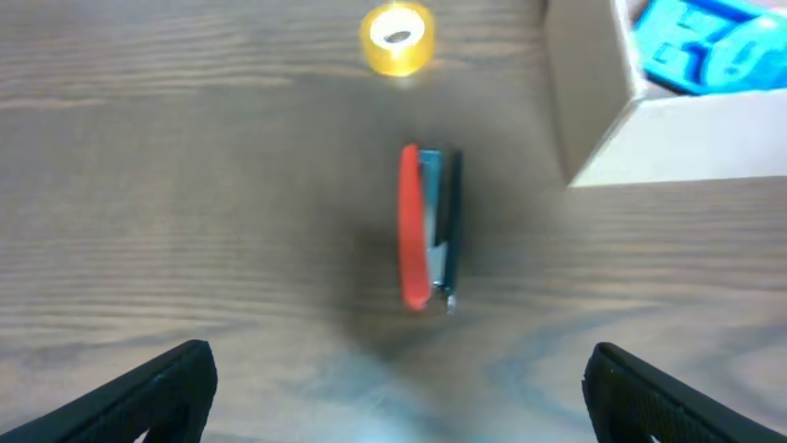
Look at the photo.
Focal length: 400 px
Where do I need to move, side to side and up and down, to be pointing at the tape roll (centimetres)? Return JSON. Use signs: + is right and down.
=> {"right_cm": 0, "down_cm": -7}
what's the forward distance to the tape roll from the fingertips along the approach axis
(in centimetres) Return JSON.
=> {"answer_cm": 26}
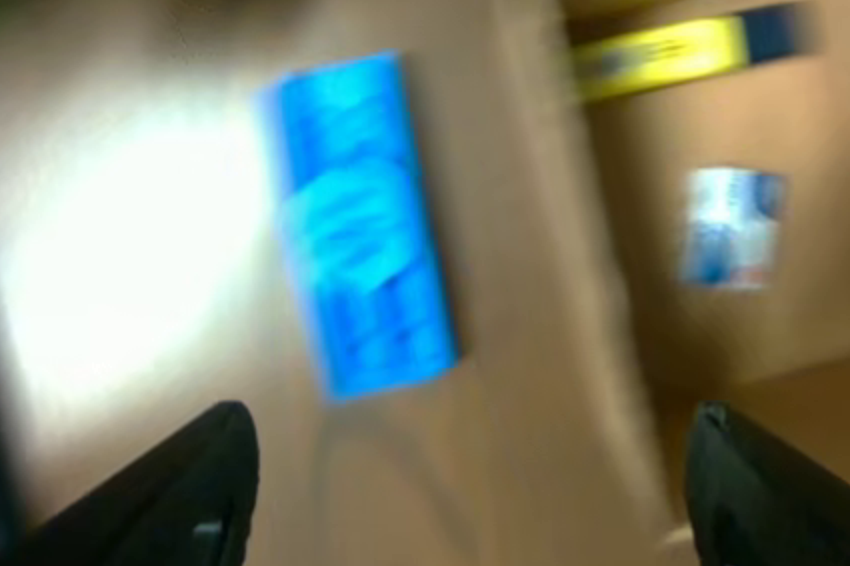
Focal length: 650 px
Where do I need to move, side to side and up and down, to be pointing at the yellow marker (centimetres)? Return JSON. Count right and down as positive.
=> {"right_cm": 8, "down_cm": -1}
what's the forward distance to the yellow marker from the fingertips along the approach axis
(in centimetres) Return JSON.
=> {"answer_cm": 22}
